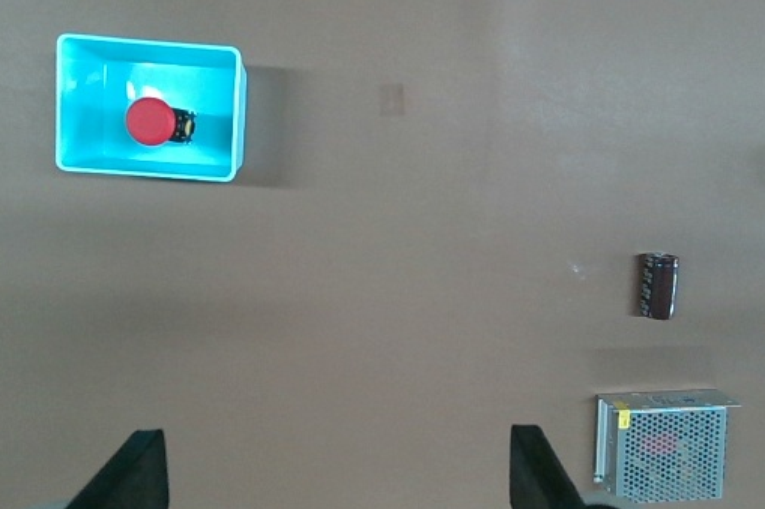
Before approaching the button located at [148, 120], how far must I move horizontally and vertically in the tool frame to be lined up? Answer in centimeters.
17.2 centimeters to the left; 11.5 centimeters up
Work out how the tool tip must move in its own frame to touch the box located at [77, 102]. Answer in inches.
9.6 inches to the left; 5.2 inches up; 13.2 inches forward
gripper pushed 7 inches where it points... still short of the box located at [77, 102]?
yes
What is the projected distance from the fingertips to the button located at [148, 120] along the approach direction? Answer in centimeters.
30.3 centimeters
